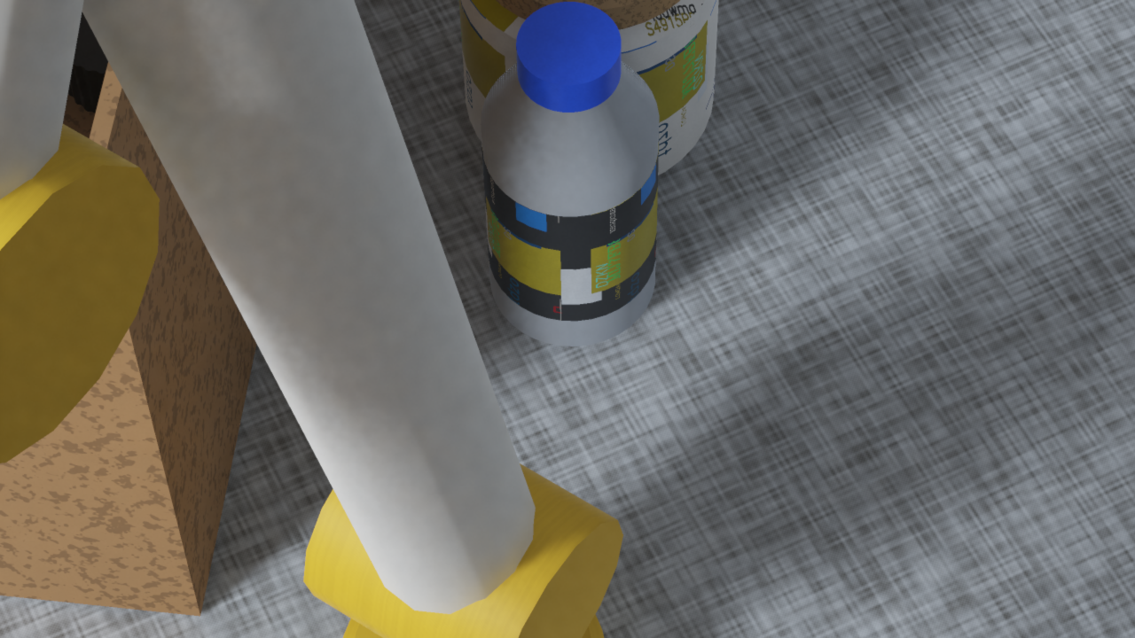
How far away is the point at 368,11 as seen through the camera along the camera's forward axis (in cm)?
102.7

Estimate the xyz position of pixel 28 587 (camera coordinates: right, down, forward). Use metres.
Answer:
(-0.160, 0.079, 0.902)

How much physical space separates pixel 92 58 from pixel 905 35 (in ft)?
0.884

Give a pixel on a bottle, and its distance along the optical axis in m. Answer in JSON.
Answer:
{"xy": [570, 181], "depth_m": 0.882}

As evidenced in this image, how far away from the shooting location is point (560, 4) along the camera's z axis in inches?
34.41

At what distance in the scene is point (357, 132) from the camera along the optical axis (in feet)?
1.830

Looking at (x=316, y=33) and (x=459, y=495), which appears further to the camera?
(x=459, y=495)

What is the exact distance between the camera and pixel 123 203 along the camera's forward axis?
51.6 centimetres

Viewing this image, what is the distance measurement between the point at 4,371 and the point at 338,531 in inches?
11.31

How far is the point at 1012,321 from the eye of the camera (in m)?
0.958

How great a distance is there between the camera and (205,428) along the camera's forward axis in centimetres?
88.4

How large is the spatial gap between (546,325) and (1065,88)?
0.649ft

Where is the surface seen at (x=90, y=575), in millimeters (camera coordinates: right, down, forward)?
(-139, 75, 890)

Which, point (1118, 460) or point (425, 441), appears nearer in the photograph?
point (425, 441)

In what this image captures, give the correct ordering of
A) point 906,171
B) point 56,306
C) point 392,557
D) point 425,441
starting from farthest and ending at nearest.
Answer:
point 906,171 > point 392,557 > point 425,441 > point 56,306

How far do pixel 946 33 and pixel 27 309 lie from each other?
567mm

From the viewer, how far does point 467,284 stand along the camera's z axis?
0.968 m

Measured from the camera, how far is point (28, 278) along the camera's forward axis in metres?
0.500
